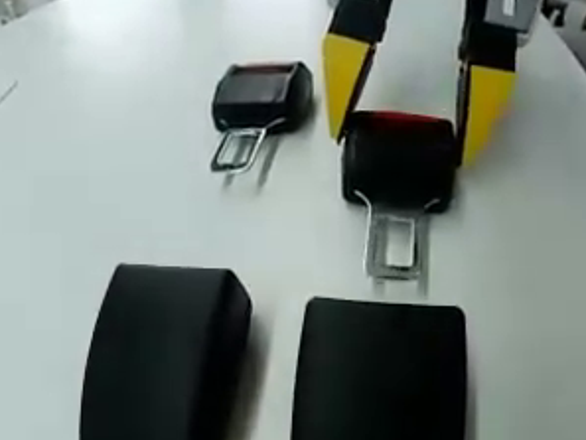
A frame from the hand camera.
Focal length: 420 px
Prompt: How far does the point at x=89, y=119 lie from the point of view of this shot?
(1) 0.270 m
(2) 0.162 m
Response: 1

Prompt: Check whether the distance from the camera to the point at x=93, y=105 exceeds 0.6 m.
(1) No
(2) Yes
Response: 1

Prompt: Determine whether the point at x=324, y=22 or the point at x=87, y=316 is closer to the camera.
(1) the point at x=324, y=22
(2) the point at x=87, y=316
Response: 2

